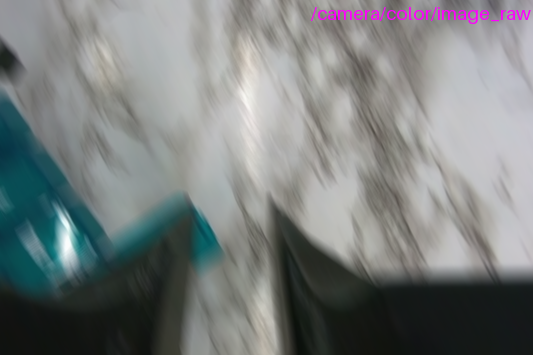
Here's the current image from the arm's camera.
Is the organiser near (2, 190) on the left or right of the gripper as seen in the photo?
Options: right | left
left
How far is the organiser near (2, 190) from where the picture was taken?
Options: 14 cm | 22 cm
14 cm
